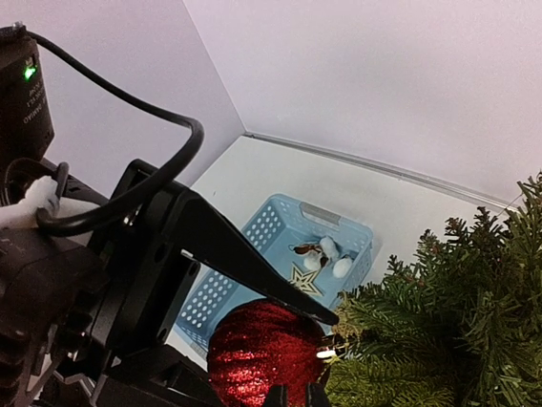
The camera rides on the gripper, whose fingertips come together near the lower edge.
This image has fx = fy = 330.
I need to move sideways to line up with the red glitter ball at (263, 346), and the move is 1.3 centimeters to the left.
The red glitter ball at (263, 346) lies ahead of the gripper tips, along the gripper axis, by 3.2 centimeters.
